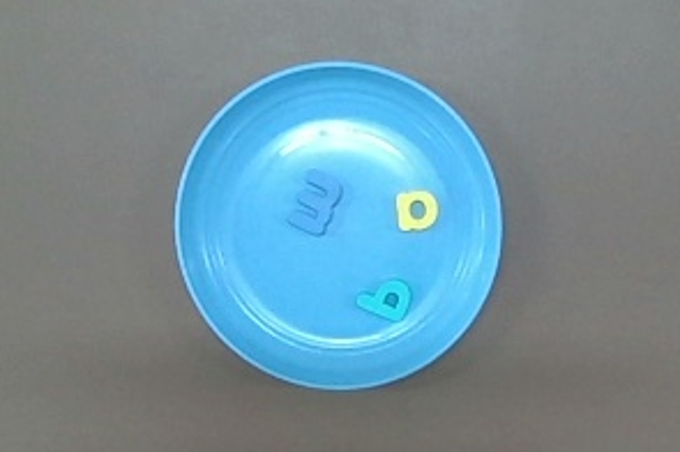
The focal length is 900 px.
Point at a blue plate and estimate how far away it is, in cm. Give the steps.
Pixel: (337, 201)
Edge pixels: (176, 226), (501, 226)
Apparent size = 501 - 176 = 325 px
Physical size: about 19.7 cm
Depth = focal length * physical size / apparent size = 900 * 19.7 / 325 = 54.6 cm
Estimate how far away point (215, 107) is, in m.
0.549
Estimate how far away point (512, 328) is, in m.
0.576
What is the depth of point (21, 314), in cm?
57.6
